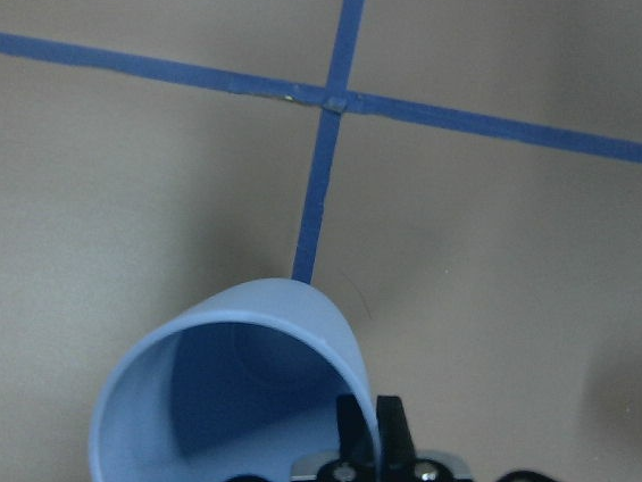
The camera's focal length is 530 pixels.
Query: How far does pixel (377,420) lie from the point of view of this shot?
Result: The depth is 13.9 cm.
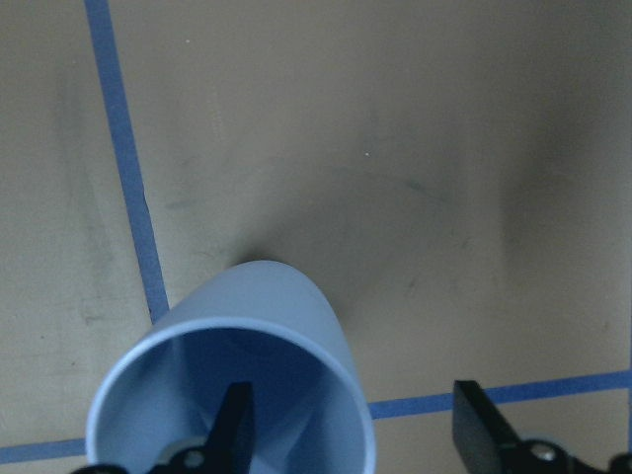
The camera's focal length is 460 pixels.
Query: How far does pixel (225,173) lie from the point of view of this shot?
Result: The depth is 21.1 cm.
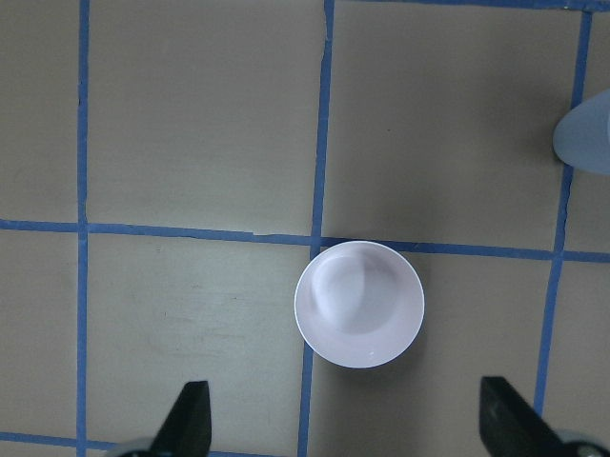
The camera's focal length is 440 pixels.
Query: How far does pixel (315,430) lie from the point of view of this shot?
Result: The depth is 46.9 cm.
